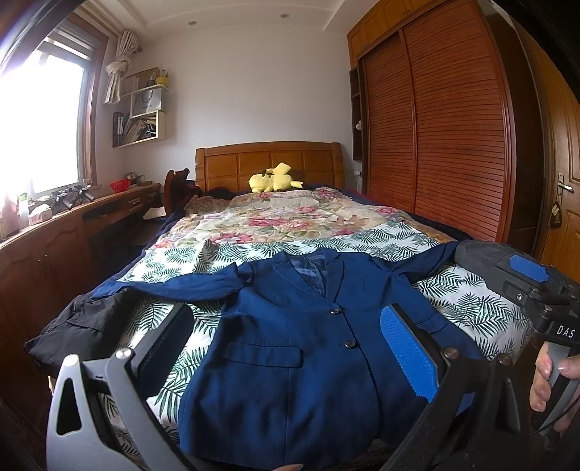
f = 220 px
1. in the picture how much farther away the surface at <311, 91> is than the surface at <433, 123>
(in cm) Leave out the unit.
98
2. Work out how far the surface at <364, 171> is from the camera's viewpoint. (in cm) Leave out the unit.
181
3. Out of the surface at <434, 201> and the surface at <234, 155>, which one is the farther away?
surface at <234, 155>
